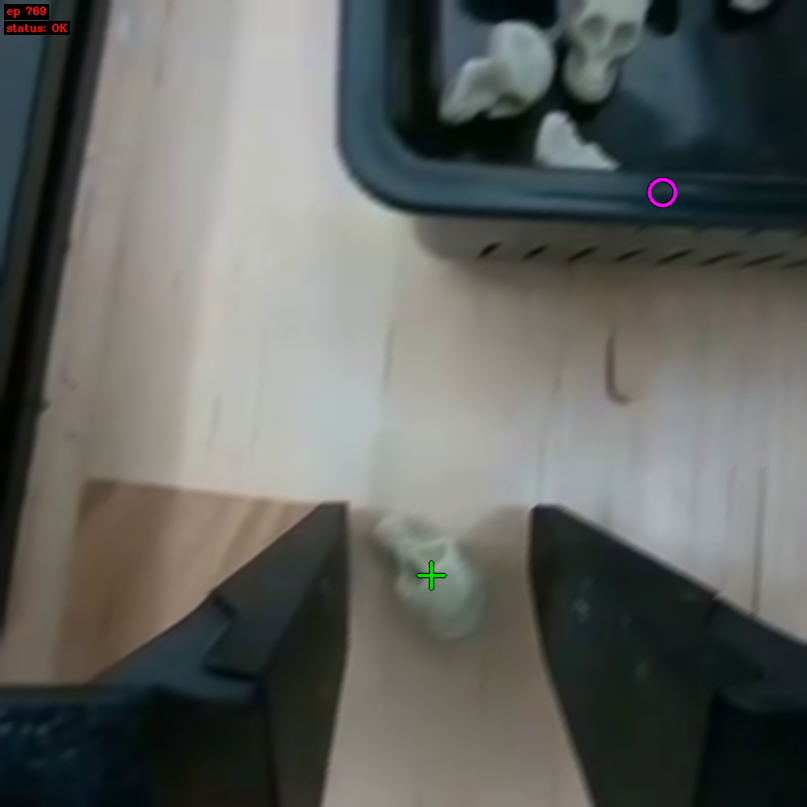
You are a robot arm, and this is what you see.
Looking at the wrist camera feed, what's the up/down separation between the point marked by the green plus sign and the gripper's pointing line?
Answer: down by 0.6 centimetres
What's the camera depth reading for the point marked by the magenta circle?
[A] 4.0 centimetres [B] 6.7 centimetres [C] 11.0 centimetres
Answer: [B]
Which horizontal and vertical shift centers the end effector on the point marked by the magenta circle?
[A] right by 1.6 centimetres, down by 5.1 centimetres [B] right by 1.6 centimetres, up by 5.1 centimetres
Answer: [B]
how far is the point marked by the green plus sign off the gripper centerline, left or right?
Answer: left by 0.2 centimetres
